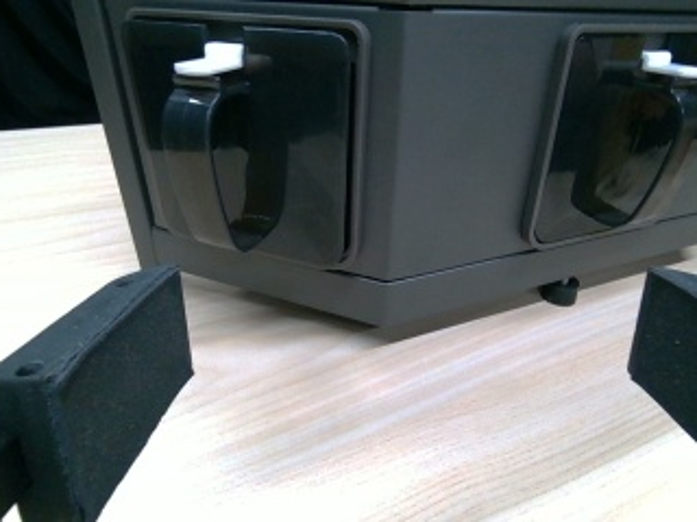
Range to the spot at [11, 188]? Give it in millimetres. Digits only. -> 293
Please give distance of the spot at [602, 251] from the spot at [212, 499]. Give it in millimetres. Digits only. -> 177
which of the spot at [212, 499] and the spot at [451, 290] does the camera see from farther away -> spot at [451, 290]
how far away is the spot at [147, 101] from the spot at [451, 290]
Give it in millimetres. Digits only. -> 121
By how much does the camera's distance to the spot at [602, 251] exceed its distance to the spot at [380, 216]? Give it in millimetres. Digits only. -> 51
